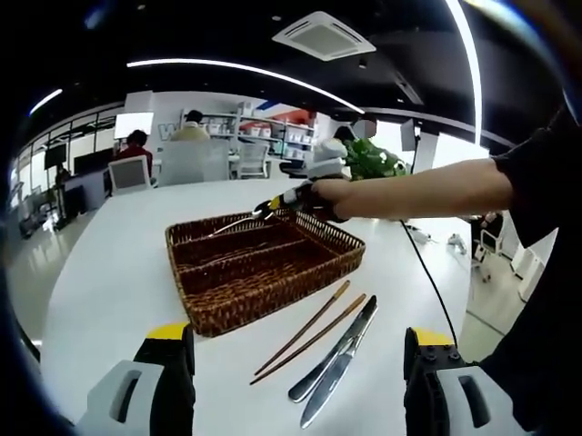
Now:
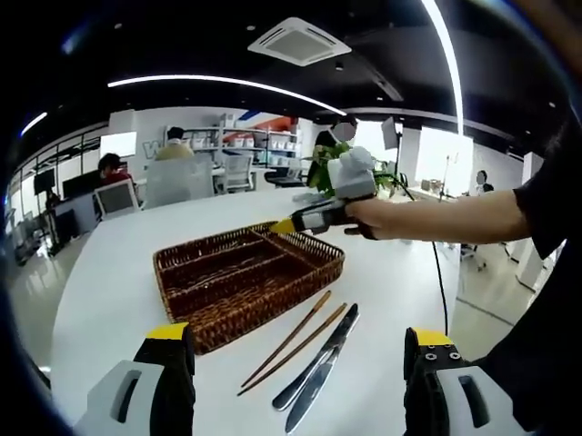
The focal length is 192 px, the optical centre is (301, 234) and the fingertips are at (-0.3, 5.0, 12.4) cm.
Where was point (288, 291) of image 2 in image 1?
[309, 275]
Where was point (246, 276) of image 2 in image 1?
[265, 258]
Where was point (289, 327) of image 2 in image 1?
[309, 313]
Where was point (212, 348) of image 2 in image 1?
[225, 330]
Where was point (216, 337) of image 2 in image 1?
[231, 318]
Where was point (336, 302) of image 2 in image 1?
[356, 292]
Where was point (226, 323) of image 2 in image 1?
[244, 304]
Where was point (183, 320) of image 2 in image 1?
[193, 298]
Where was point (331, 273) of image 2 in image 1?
[351, 263]
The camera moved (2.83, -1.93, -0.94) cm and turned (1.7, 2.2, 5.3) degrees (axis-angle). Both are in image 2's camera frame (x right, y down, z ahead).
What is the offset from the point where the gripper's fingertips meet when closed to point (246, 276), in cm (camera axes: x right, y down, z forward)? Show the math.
Same point in image 1: (265, 258)
Lens distortion: too large to triangulate
Depth ≈ 32.2 cm
Right of the camera ≈ -9.6 cm
Down from the camera ≈ 7.3 cm
Offset = (right, down, depth) - fingertips = (-9.6, 7.3, 32.2) - (-0.3, 5.0, 12.4) = (-9.3, 2.3, 19.8) cm
Between the fingers? no
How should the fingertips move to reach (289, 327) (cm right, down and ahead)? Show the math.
Same point in image 1: (309, 313)
Lens distortion: too large to triangulate
Depth ≈ 26.5 cm
Right of the camera ≈ -1.7 cm
Down from the camera ≈ 13.9 cm
Offset = (right, down, depth) - fingertips = (-1.7, 13.9, 26.5) - (-0.3, 5.0, 12.4) = (-1.4, 8.9, 14.1) cm
Between the fingers? no
